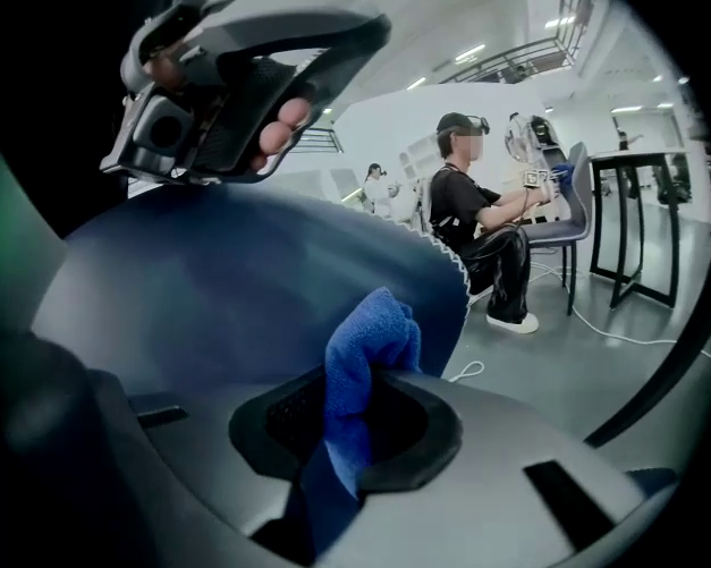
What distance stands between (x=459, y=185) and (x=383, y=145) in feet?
10.14

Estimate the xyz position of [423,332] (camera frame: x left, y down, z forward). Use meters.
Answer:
(-0.058, 0.042, 0.138)

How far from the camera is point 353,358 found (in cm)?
8.7

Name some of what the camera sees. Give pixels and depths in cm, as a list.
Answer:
- cloth (371, 336): 9.1 cm
- seated person (474, 221): 69.8 cm

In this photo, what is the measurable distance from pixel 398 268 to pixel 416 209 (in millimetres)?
930

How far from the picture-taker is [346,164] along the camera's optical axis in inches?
140.17

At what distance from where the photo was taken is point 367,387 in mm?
87

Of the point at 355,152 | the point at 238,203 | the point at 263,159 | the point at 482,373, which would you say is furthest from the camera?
the point at 355,152

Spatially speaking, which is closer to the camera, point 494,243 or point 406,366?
point 406,366

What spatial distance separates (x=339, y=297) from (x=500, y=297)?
95.9 cm

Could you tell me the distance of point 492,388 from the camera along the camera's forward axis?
529 mm

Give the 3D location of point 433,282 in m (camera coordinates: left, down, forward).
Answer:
(-0.063, -0.001, 0.131)

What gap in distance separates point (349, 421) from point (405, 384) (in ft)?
0.14

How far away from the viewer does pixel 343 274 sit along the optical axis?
12.8cm

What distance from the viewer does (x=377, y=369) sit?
95mm

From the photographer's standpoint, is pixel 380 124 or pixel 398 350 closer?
pixel 398 350

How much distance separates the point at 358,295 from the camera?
12.6 cm

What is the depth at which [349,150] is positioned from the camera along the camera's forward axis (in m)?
3.34
